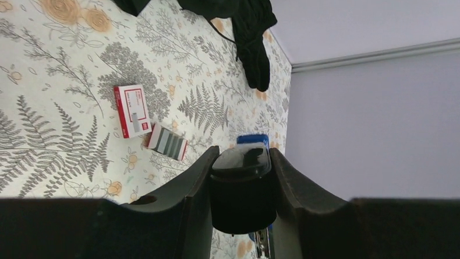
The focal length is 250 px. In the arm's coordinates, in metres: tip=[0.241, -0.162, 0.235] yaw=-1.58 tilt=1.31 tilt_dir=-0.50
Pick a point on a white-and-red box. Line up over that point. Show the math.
White-and-red box: pixel (129, 94)
Where the gripper would land: (55, 155)
Error right in the image ≈ 0.071 m
Error up in the image ≈ 0.082 m
Image right, in the arm's axes = (cos(yaw), sin(yaw)) = (cos(-1.58), sin(-1.58)) = (-0.009, -1.000)
Image up, in the arm's axes = (-sin(yaw), cos(yaw)) = (1.000, -0.009)
Move = error right × image right + error up × image up = 0.071 × (-0.009, -1.000) + 0.082 × (1.000, -0.009) = (0.081, -0.072) m
Target = tip + move = (0.241, -0.162) + (0.081, -0.072) = (0.322, -0.234) m
Length of the move = √(0.081² + (-0.072)²) = 0.108 m
Lined up before moving (within 0.02 m)? 0.108 ≥ 0.02, so no
